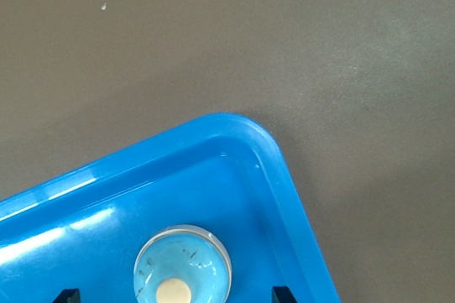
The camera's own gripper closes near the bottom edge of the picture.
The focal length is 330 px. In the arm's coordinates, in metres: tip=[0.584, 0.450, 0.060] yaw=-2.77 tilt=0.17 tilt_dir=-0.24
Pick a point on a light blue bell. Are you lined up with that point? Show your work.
Light blue bell: pixel (181, 278)
Where the gripper would land: (181, 282)
Error right in the image ≈ -0.001 m
Error up in the image ≈ 0.001 m
Image right, in the arm's axes = (cos(yaw), sin(yaw)) = (cos(-2.77), sin(-2.77)) = (-0.932, -0.363)
Image up, in the arm's axes = (-sin(yaw), cos(yaw)) = (0.363, -0.932)
Move = error right · image right + error up · image up = -0.001 · (-0.932, -0.363) + 0.001 · (0.363, -0.932) = (0.001, -0.001) m
New position = tip + move = (0.584, 0.450) + (0.001, -0.001) = (0.585, 0.449) m
Distance to move = √(0.001² + (-0.001)²) = 0.001 m
Lined up (within 0.02 m)? 0.001 < 0.02, so yes
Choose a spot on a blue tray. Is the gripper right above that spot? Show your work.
Blue tray: pixel (279, 165)
Where the gripper would land: (181, 282)
Error right in the image ≈ 0.055 m
Error up in the image ≈ 0.063 m
Image right, in the arm's axes = (cos(yaw), sin(yaw)) = (cos(-2.77), sin(-2.77)) = (-0.932, -0.363)
Image up, in the arm's axes = (-sin(yaw), cos(yaw)) = (0.363, -0.932)
Move = error right · image right + error up · image up = 0.055 · (-0.932, -0.363) + 0.063 · (0.363, -0.932) = (-0.028, -0.079) m
New position = tip + move = (0.584, 0.450) + (-0.028, -0.079) = (0.556, 0.371) m
Distance to move = √((-0.028)² + (-0.079)²) = 0.084 m
Lined up (within 0.02 m)? 0.084 ≥ 0.02, so no
